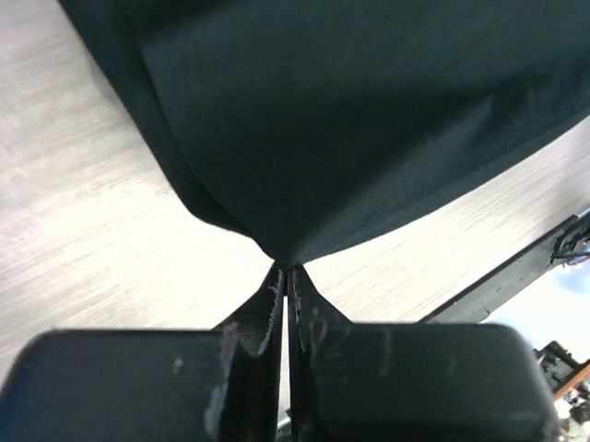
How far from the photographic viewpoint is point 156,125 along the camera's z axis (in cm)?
17.2

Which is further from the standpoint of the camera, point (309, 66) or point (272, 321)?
point (309, 66)

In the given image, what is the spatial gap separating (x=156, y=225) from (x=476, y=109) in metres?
0.25

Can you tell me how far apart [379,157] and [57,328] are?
0.22 meters

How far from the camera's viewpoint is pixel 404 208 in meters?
0.28

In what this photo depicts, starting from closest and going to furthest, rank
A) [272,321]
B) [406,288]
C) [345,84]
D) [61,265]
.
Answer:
[272,321]
[61,265]
[345,84]
[406,288]

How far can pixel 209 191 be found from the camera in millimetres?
203

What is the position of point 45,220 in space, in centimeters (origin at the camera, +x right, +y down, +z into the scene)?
(-11.9, -0.1, 17.0)

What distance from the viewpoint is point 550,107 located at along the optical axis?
12.16 inches

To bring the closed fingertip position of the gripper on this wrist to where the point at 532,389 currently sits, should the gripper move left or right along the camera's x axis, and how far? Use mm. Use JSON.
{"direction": "right", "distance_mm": 24}

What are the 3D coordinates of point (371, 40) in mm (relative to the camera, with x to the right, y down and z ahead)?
(43, -105, 206)

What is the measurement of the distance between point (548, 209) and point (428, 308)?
0.22 meters

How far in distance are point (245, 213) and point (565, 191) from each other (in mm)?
475

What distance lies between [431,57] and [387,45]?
0.04 metres

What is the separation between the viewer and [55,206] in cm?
16.9

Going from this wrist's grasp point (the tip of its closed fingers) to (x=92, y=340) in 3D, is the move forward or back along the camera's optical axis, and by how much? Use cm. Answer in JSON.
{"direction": "back", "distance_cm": 11.6}

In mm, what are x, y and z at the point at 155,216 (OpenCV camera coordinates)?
(-77, -3, 198)

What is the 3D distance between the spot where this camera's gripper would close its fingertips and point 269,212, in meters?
0.07

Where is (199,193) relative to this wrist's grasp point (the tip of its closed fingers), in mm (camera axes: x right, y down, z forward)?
(-50, -35, 52)

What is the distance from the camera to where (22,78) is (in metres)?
0.14

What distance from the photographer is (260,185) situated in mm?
215

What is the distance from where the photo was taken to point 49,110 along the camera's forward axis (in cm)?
14.8

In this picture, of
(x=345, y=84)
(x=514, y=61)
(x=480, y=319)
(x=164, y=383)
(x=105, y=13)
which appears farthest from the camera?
(x=480, y=319)

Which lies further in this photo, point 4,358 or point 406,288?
point 406,288

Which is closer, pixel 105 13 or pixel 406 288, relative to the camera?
pixel 105 13

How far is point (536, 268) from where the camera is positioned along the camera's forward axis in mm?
576

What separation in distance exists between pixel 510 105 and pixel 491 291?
0.32 metres
